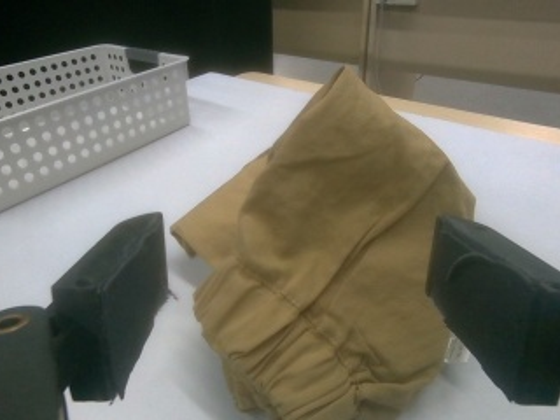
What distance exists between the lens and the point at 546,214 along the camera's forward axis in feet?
1.03

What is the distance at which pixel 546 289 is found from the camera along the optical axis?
0.210 ft

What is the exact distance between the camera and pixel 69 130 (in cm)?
36.9

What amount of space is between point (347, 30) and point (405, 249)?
1523 millimetres

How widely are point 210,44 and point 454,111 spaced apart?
721 mm

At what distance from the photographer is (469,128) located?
0.45 m

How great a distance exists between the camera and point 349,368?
17.8cm

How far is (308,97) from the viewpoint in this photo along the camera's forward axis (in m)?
0.56

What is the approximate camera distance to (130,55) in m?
0.53

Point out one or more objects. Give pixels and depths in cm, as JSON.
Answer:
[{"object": "garment", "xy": [329, 228], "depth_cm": 19.4}]

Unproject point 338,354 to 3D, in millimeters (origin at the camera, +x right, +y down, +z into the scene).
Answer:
(27, 68, 180)

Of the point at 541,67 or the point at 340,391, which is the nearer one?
the point at 340,391

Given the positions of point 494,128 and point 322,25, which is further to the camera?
point 322,25

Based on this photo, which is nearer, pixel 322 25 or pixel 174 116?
pixel 174 116

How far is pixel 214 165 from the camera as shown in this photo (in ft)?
1.32

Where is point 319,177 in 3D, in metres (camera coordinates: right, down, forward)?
(0.019, -0.016, 0.190)

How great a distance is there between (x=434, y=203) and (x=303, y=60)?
161.4cm
